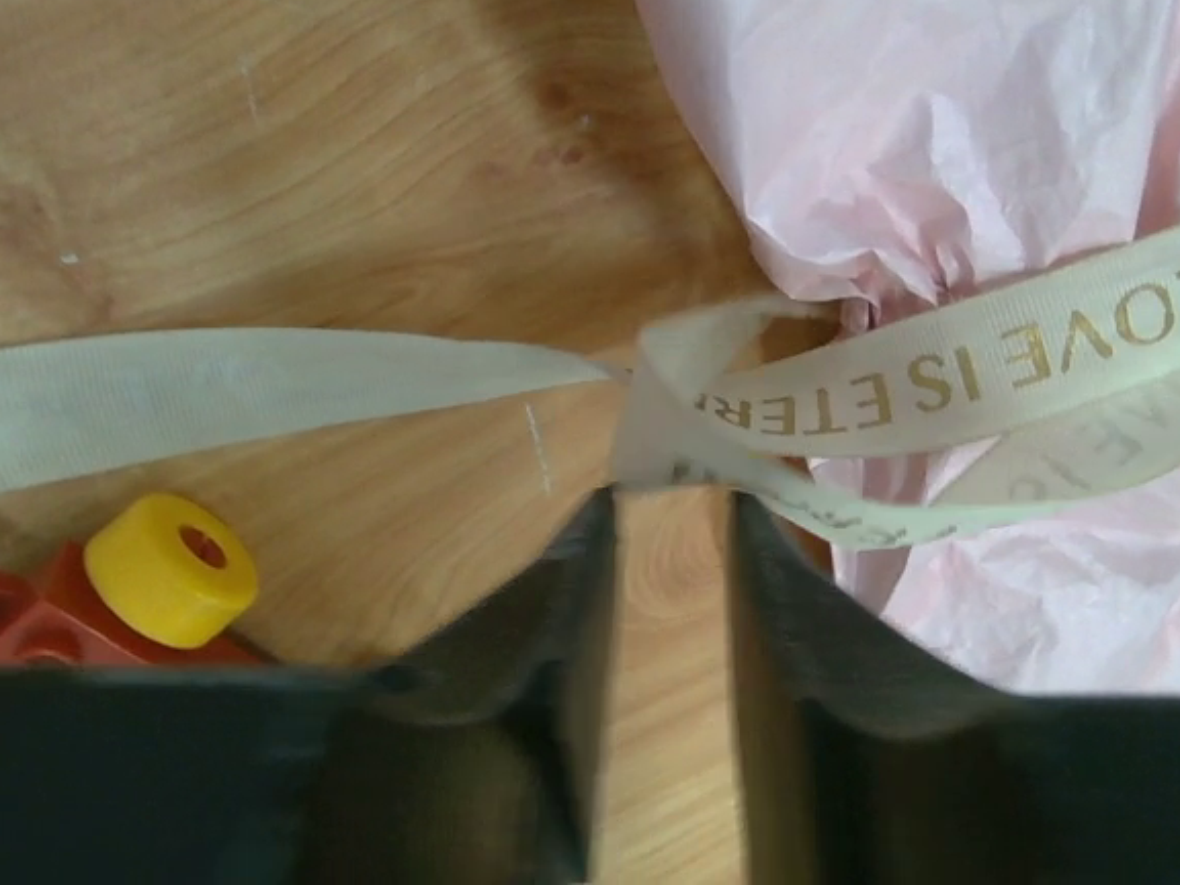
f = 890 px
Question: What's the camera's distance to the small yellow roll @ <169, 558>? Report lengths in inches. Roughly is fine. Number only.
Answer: 6

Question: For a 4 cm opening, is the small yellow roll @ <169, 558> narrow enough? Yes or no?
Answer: yes

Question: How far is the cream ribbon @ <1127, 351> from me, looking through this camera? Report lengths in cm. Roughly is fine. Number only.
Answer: 15

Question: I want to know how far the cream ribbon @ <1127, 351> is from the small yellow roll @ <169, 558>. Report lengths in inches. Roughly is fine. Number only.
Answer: 7

